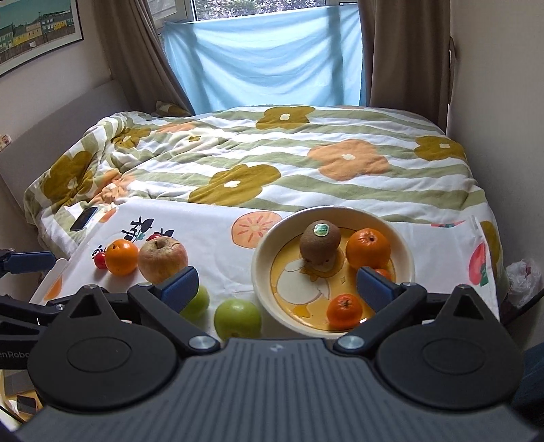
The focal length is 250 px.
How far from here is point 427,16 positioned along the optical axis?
83.7 centimetres

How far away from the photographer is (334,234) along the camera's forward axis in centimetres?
31.7

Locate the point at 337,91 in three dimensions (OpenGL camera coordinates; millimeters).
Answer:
(389, 737, -1437)

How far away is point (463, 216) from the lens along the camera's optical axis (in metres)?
0.555

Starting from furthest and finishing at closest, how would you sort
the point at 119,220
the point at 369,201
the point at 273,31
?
the point at 273,31 > the point at 369,201 > the point at 119,220

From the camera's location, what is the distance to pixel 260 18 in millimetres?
1210

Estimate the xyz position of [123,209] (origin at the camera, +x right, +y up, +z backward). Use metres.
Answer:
(-0.334, -0.001, -0.487)

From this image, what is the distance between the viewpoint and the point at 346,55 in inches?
50.28

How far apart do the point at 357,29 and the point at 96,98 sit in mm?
1671

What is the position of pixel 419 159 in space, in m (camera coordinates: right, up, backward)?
(0.521, 0.177, -0.795)

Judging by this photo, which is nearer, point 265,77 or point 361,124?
point 361,124

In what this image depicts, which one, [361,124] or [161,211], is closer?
[161,211]

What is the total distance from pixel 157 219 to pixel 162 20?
64.32 inches

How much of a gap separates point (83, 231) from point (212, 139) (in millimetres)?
687

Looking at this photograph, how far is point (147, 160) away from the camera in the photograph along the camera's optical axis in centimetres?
109.1

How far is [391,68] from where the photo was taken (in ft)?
3.632

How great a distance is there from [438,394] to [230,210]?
0.425 meters

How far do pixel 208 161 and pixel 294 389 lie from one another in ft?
3.304

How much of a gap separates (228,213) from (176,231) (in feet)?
0.317

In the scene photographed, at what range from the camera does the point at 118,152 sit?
42.03 inches

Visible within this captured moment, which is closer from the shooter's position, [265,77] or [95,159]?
[95,159]

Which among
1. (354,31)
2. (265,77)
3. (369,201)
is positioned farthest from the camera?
(265,77)

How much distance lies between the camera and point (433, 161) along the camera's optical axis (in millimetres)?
760
